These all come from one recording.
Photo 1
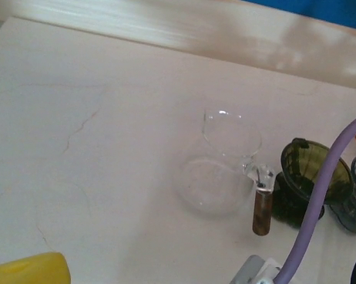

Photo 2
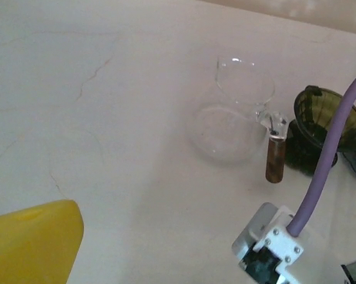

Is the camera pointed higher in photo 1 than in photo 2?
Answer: yes
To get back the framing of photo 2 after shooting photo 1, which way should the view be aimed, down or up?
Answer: down
